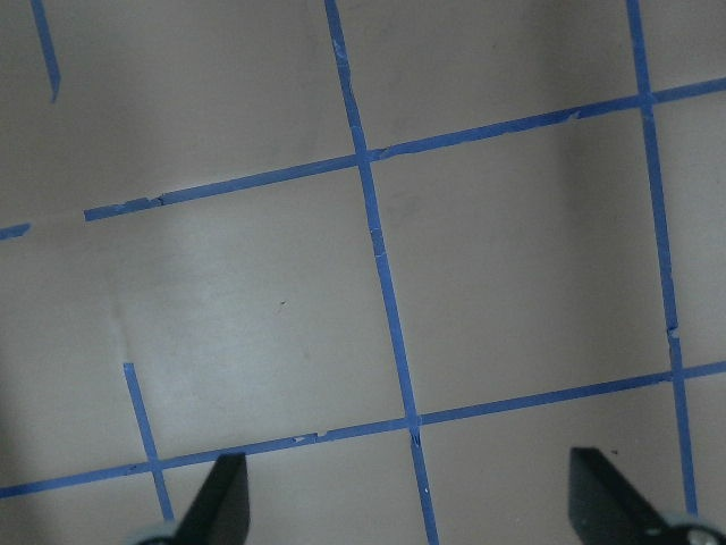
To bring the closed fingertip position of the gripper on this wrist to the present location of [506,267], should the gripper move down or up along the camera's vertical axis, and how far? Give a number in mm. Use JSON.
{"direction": "up", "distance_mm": 62}

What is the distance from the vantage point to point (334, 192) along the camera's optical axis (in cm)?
45.1

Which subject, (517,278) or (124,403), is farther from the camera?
(124,403)

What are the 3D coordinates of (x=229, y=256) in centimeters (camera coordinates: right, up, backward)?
(-12.3, 1.2, -46.2)

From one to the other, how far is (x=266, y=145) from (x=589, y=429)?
382 mm

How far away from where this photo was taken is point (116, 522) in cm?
50.5

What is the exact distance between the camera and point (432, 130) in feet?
1.45

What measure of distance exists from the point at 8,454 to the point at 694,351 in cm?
64.2

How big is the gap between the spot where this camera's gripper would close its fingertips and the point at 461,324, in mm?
313

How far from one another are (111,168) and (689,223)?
1.632 ft

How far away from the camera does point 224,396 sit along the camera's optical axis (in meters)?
0.48

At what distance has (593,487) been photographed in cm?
13.0

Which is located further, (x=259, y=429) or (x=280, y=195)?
(x=259, y=429)

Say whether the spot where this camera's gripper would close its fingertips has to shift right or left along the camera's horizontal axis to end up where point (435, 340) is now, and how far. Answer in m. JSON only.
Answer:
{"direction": "right", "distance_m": 0.047}

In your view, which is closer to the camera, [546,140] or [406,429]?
[546,140]

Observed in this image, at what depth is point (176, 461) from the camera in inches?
19.40

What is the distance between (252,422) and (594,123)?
39.9 cm

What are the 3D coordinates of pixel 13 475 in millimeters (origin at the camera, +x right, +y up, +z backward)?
(-344, -198, -501)

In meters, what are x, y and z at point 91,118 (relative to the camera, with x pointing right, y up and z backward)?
(-0.239, 0.129, -0.449)

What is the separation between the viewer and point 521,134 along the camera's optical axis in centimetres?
43.8

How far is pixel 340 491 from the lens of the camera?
49.2 cm

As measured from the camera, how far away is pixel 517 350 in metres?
0.47

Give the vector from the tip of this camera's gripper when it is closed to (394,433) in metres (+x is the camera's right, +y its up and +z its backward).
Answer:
(0.012, -0.090, -0.322)

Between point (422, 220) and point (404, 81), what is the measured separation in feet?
0.38

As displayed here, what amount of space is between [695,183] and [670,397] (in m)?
0.19
